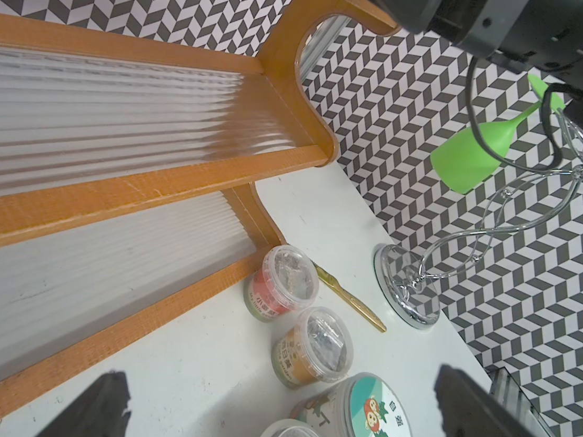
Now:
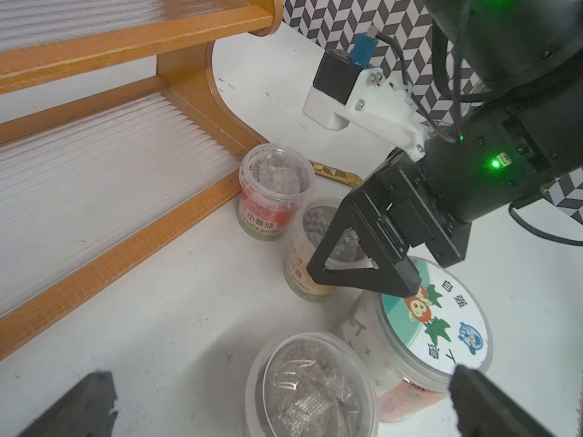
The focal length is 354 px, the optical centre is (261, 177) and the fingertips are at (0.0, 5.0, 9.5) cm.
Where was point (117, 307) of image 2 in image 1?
[145, 355]
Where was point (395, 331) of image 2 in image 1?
[355, 434]
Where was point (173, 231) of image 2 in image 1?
[200, 297]
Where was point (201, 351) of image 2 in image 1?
[202, 411]
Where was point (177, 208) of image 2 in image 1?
[207, 278]
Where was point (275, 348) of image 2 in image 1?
[277, 433]
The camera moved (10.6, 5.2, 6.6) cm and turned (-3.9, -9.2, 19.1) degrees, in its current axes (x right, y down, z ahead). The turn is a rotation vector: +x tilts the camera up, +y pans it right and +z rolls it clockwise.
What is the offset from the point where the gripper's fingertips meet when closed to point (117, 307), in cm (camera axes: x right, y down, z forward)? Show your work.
Same point in image 1: (145, 355)
Lens distortion: small
Without the rotation = (145, 355) rotated by (3.9, 9.2, -19.1) degrees = (263, 339)
Shift in x = 263 − 117 = 146 px
Pixels from centre = 263 − 261 = 2 px
Depth = (focal length × move right − pixels from centre × move ahead) ÷ shift = (354 × 10.6 − 2 × 6.6) ÷ 146 = (3752.4 − 13.2) ÷ 146 = 3739.2 ÷ 146 = 25.6 cm
Right of the camera ≈ -10.5 cm
Down from the camera ≈ 8.9 cm
From the fingertips = (right, down, depth) − fingertips = (-10.5, 8.9, 25.6) − (0.0, 5.0, 9.5) = (-10.5, 3.9, 16.1) cm
Between the fingers? no
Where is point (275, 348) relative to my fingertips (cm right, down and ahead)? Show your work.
Same point in image 1: (277, 433)
Lens distortion: small
Without the rotation = (277, 433) rotated by (3.9, 9.2, -19.1) degrees = (411, 379)
Shift in x = 411 − 275 = 136 px
Pixels from centre = 411 − 261 = 150 px
Depth = (focal length × move right − pixels from centre × move ahead) ÷ shift = (354 × 10.6 − 150 × 6.6) ÷ 136 = (3752.4 − 990) ÷ 136 = 2762.4 ÷ 136 = 20.3 cm
Right of the camera ≈ 0.7 cm
Down from the camera ≈ 9.2 cm
From the fingertips = (right, down, depth) − fingertips = (0.7, 9.2, 20.3) − (0.0, 5.0, 9.5) = (0.7, 4.2, 10.8) cm
Between the fingers? no
